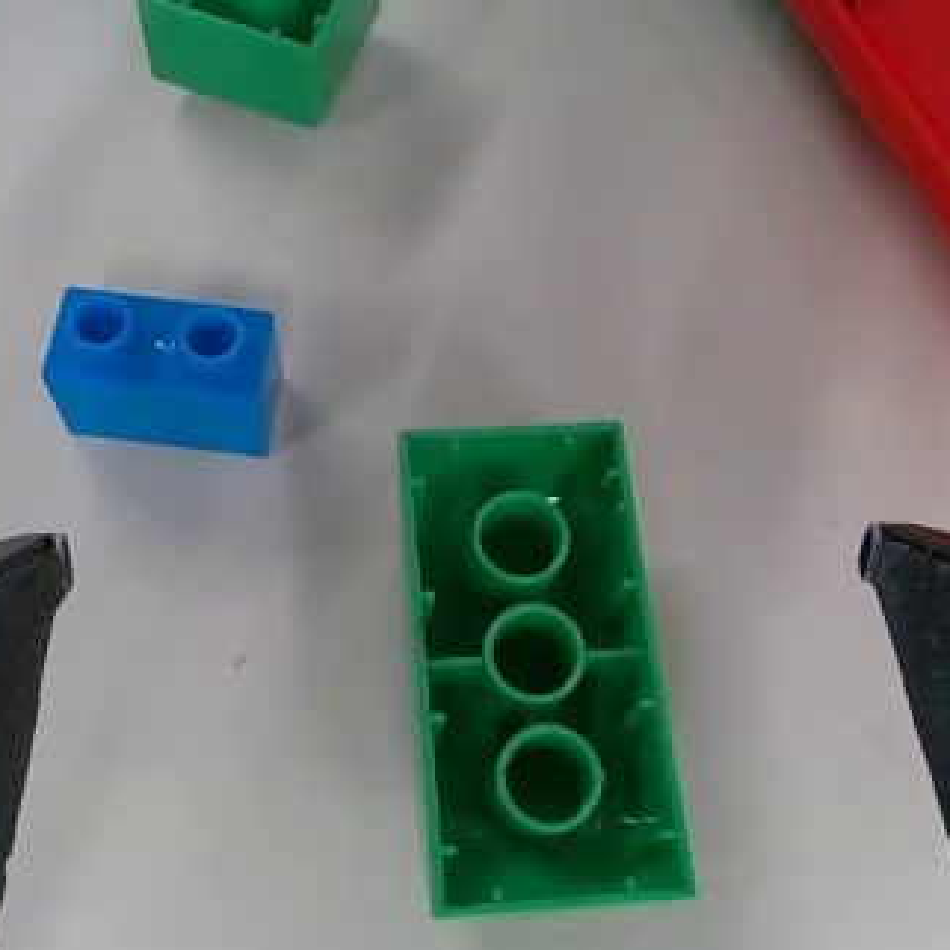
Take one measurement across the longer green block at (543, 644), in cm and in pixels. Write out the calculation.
Actual span ≈ 6.6 cm
Edges: (526, 429), (564, 907)
Span in the image = √((564 − 526)² + (907 − 429)²) = 480 px
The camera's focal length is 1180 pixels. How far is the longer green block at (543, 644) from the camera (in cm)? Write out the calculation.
Distance from the camera = focal length × actual span / span in the image = 1180 × 6.6 / 480 = 16.2 cm
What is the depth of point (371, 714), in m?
0.169
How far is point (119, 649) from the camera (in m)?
0.174
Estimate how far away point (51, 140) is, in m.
0.213
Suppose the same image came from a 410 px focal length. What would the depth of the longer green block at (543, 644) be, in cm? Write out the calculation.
Distance from the camera = focal length × actual span / span in the image = 410 × 6.6 / 480 = 5.6 cm
